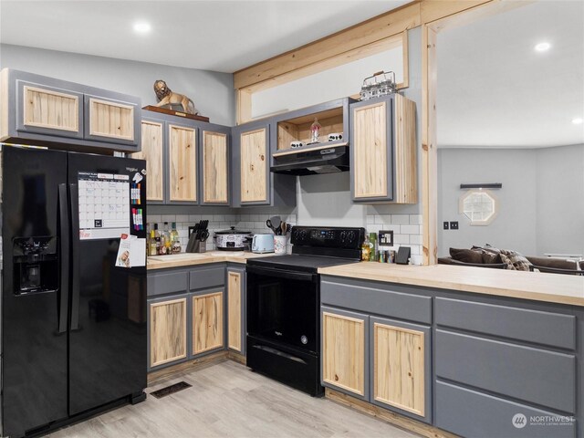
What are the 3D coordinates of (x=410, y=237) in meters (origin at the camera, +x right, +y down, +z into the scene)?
(0.87, 0.14, 2.79)

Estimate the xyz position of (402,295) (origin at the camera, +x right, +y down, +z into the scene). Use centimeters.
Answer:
(64, 44, 220)

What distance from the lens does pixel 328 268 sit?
2.56 m

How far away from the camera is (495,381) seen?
1.88 m

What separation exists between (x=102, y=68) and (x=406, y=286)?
9.78 feet

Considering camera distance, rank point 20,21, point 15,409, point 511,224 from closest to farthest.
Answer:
point 15,409 → point 20,21 → point 511,224

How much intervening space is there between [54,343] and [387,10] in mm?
3124

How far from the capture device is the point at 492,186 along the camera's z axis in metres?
7.66

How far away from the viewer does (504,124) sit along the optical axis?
19.6 ft

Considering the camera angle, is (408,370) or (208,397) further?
(208,397)

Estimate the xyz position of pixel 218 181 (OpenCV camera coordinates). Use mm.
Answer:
(-701, -362, 3631)

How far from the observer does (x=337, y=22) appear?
2930 millimetres

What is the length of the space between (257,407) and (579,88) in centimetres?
481

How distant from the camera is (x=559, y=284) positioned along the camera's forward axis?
1.90 metres

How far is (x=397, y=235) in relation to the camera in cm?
287

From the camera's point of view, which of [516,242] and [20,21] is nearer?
[20,21]

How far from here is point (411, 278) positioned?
214 centimetres

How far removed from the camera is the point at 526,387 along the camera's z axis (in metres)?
1.79

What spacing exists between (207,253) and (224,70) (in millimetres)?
1892

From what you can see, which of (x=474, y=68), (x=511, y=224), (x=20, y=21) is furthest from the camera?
(x=511, y=224)

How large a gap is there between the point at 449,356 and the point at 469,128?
17.0ft

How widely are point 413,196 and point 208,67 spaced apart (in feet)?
7.89
